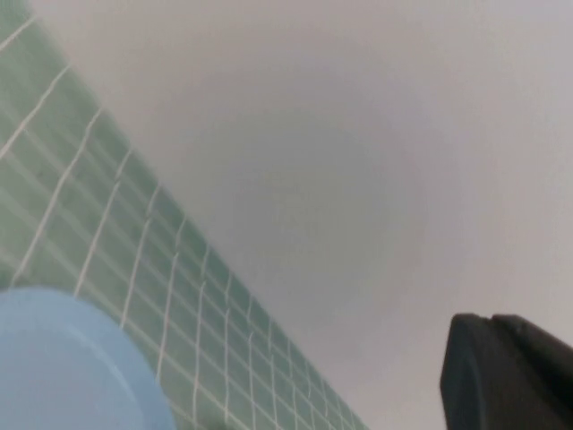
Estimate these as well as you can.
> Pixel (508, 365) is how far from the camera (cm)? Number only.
8.9
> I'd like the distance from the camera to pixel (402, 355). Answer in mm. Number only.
589
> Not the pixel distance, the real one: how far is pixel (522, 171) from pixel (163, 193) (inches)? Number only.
12.7
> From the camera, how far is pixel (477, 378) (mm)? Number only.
89
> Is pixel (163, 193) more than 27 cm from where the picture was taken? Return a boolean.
True
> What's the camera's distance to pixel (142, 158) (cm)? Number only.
49.8
